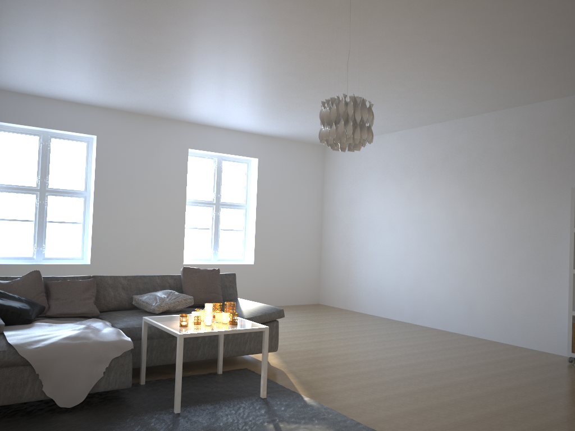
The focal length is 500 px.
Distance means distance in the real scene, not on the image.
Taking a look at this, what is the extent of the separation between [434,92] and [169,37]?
2.87m

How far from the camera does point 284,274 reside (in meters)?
8.35

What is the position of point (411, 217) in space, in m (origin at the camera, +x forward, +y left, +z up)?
(7.13, -1.77, 0.08)

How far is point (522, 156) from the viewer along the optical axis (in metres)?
5.79

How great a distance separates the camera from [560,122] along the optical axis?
5443 mm

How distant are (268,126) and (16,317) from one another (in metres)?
4.75

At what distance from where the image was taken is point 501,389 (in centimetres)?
398

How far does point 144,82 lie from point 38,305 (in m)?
2.77

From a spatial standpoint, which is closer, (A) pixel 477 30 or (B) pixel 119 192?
(A) pixel 477 30

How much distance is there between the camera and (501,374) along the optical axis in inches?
174

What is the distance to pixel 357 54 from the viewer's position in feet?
14.4

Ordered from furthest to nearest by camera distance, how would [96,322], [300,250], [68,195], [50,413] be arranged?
[300,250] > [68,195] > [96,322] > [50,413]

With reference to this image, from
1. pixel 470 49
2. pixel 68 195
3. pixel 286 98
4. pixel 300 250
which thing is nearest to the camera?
pixel 470 49

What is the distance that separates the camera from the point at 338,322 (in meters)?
6.88

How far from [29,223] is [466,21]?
18.4ft

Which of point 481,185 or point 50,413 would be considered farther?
point 481,185

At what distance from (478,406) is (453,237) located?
328 cm

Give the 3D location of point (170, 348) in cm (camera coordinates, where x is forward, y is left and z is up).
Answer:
(397, 93, -100)

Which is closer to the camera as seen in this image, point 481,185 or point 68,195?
point 481,185

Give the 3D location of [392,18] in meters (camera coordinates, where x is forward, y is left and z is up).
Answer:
(3.67, -0.78, 1.51)

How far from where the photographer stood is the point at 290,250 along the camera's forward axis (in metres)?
8.42

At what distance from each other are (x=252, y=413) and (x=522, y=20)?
334cm

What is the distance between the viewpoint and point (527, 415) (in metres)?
3.39
